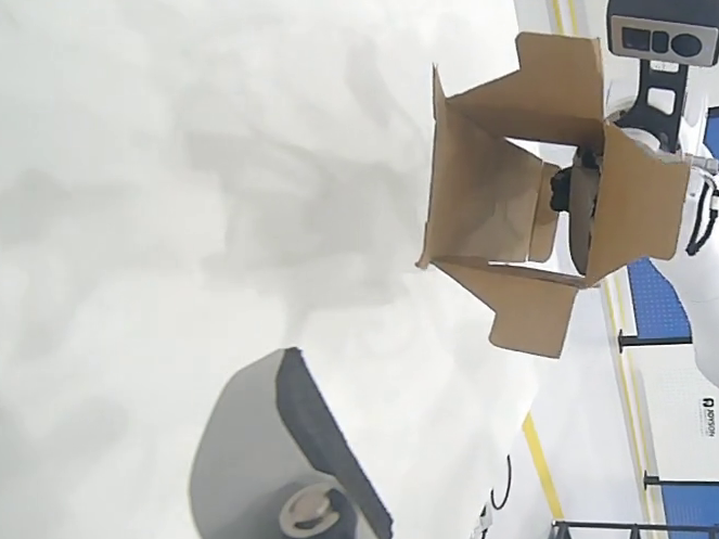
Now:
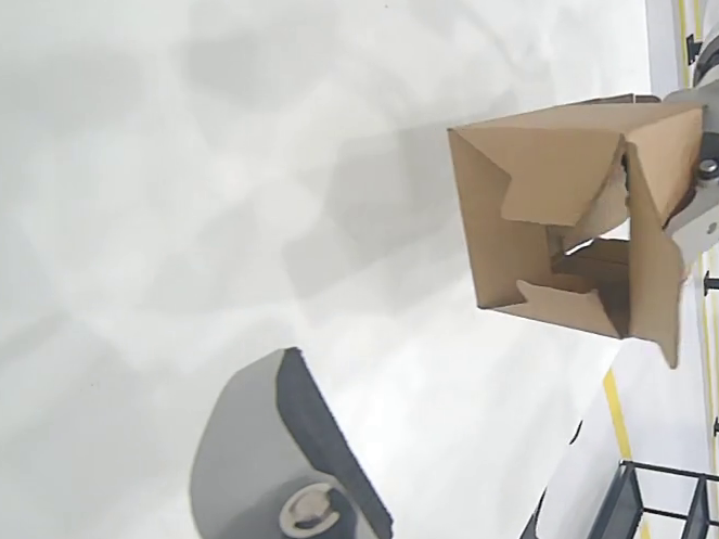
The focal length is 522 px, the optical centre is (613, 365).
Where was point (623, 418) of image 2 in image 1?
[551, 478]
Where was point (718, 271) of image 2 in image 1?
[630, 328]
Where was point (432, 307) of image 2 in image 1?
[364, 360]
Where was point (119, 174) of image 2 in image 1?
[128, 261]
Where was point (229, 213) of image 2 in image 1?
[205, 288]
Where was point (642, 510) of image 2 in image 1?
out of view
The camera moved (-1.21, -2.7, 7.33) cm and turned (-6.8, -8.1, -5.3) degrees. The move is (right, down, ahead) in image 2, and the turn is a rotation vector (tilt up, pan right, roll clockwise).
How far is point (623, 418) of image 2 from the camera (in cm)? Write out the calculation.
Match in image 1: (551, 478)
Lens distortion: small
Corrected for the turn = (551, 478) rotated by (6.8, 8.1, 5.3) degrees = (618, 411)
Shift in y = 411 − 418 = -7 px, too small to triangulate
Estimated depth ≈ 239.5 cm
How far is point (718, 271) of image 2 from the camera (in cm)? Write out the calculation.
Match in image 1: (630, 328)
Lens distortion: small
Corrected for the turn = (630, 328) rotated by (6.8, 8.1, 5.3) degrees = (712, 269)
Shift in x = 712 − 718 = -6 px, too small to triangulate
Estimated depth ≈ 353.3 cm
